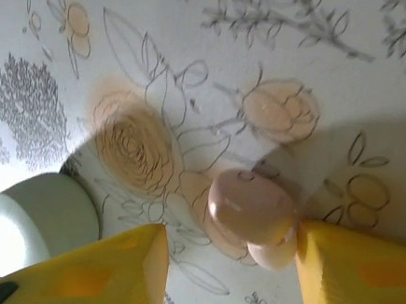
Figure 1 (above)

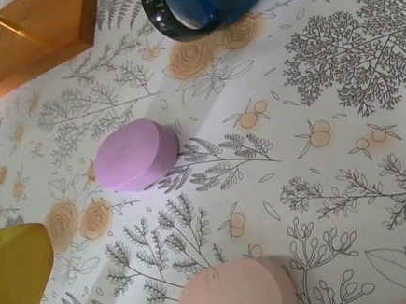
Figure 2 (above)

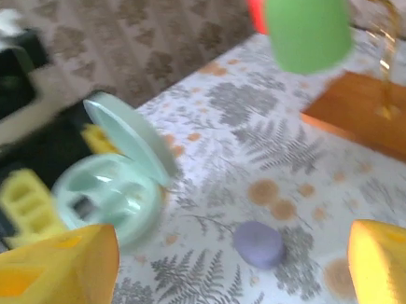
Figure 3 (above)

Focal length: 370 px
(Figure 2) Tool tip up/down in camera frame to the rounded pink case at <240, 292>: down
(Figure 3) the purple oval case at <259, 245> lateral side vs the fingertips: right
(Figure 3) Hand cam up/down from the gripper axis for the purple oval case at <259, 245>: down
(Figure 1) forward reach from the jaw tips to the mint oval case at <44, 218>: 0.03 meters
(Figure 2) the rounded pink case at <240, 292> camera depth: 0.17 meters
